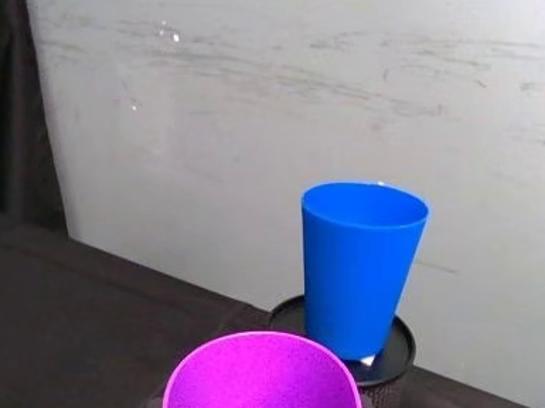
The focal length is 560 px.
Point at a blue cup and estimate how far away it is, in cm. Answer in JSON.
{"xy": [363, 231], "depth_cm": 25.7}
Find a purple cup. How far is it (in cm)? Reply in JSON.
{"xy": [262, 405], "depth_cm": 16.7}
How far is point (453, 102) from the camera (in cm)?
61.2
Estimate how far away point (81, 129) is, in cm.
97.7
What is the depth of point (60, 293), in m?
0.523
